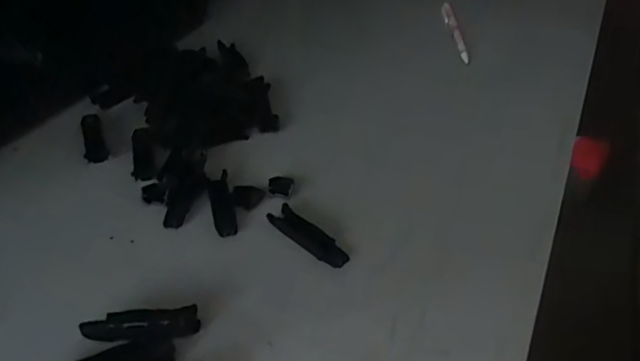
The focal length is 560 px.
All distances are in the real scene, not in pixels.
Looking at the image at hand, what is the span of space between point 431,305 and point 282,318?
0.093 meters

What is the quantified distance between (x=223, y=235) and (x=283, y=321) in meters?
0.079

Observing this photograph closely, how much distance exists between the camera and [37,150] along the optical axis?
441 millimetres

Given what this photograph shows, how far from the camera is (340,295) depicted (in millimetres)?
349

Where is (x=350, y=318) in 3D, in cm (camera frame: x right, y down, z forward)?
(1.8, 8.4, 33.7)

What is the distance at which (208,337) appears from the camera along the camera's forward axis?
0.319m

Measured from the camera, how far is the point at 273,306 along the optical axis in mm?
339

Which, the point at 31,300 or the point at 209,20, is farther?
the point at 209,20

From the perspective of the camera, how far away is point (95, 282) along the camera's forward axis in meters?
0.346

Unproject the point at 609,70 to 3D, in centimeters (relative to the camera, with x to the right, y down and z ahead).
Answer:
(59.8, -22.7, 114.9)

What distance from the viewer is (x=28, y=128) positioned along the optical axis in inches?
18.40

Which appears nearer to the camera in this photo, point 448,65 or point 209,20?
point 209,20

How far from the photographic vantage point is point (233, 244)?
1.221 feet

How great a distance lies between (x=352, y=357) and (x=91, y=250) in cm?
18.4

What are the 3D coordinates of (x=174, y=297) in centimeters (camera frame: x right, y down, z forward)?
(-8.9, 7.2, 34.3)

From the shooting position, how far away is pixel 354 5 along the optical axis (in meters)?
0.777

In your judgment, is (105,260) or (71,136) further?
(71,136)

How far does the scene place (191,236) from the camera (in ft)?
1.241

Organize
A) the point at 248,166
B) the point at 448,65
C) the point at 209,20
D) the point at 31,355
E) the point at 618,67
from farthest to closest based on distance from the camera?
the point at 618,67
the point at 448,65
the point at 209,20
the point at 248,166
the point at 31,355

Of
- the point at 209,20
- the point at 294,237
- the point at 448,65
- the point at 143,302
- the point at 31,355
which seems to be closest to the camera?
the point at 31,355

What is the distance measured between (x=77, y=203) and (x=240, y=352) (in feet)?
0.557

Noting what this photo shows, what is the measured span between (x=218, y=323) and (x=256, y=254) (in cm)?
5.5

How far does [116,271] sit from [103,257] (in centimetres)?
1.6
